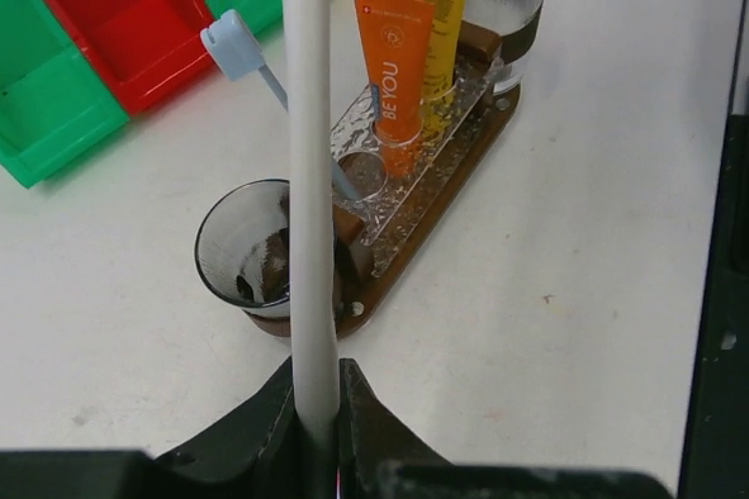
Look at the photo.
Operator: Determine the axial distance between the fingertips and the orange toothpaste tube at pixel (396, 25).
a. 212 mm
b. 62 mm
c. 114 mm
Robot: a
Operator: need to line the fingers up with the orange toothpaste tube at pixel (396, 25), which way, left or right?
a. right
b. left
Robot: a
